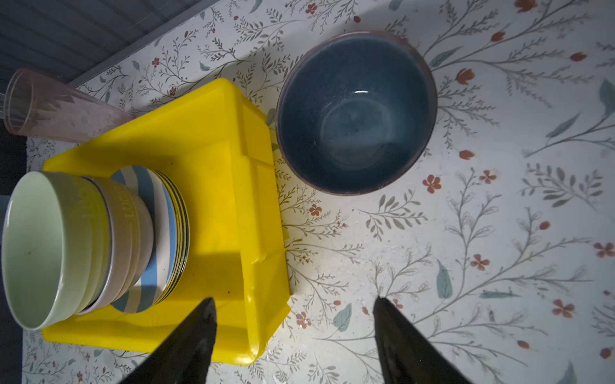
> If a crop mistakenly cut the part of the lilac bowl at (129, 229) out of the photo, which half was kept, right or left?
right
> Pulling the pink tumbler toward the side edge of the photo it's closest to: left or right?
left
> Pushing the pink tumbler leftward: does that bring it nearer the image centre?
no
